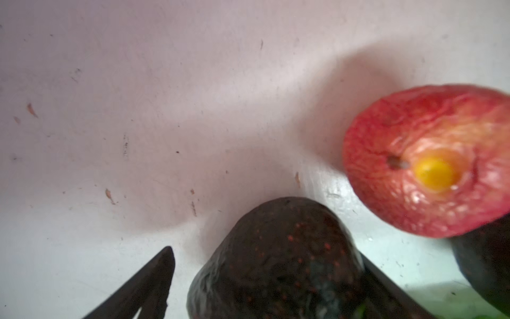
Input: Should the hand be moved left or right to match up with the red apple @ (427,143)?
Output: right
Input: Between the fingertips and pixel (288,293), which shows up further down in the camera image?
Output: pixel (288,293)
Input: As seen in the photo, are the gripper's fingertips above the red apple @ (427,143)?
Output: no
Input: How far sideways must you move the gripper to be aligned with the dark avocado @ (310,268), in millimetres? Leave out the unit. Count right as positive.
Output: +19
